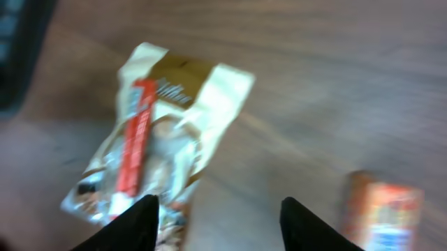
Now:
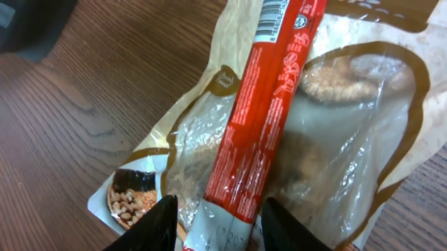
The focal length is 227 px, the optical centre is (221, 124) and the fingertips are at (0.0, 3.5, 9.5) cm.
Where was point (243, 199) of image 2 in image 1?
[131, 188]
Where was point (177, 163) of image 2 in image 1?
[107, 175]
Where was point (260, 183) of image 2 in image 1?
[136, 180]
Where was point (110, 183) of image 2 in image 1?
[73, 191]
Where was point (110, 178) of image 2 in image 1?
[73, 188]
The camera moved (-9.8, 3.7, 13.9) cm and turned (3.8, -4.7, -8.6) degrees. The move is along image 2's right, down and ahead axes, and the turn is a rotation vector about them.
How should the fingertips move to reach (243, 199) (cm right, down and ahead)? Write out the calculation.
Match in image 1: (131, 188)
Lens distortion: small
With the camera's turn undone = (131, 188) rotated by (-3.8, 4.7, 8.6) degrees = (141, 190)
Shift in x = 141 − 243 = -102 px
Pixels from centre = 141 − 221 = -80 px
Depth = (focal length × move right − pixels from centre × move ahead) / shift = (227 × (-9.8) − (-80) × 13.9) / (-102) = (-2224.6 − (-1112)) / (-102) = -1112.6 / (-102) = 10.9 cm
Right of the camera = (x − centre x) × depth / focal length = (243 − 221) × 10.9 / 227 = 1.1 cm
Down from the camera = (y − centre y) × depth / focal length = (199 − 124) × 10.9 / 227 = 3.6 cm
Offset = (right, down, depth) − fingertips = (1.1, 3.6, 10.9) − (0.0, 3.5, 9.5) = (1.1, 0.1, 1.4) cm
Would closing now pinch that exact spot? maybe
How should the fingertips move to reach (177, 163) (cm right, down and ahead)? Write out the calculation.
Match in image 1: (107, 175)
Lens distortion: small
With the camera's turn undone = (107, 175) rotated by (-3.8, 4.7, 8.6) degrees = (121, 173)
Shift in x = 121 − 177 = -56 px
Pixels from centre = 121 − 221 = -100 px
Depth = (focal length × move right − pixels from centre × move ahead) / shift = (227 × (-9.8) − (-100) × 13.9) / (-56) = (-2224.6 − (-1390)) / (-56) = -834.6 / (-56) = 14.9 cm
Right of the camera = (x − centre x) × depth / focal length = (177 − 221) × 14.9 / 227 = -2.9 cm
Down from the camera = (y − centre y) × depth / focal length = (163 − 124) × 14.9 / 227 = 2.6 cm
Offset = (right, down, depth) − fingertips = (-2.9, 2.6, 14.9) − (0.0, 3.5, 9.5) = (-2.9, -0.9, 5.4) cm
Would closing now pinch that exact spot? no
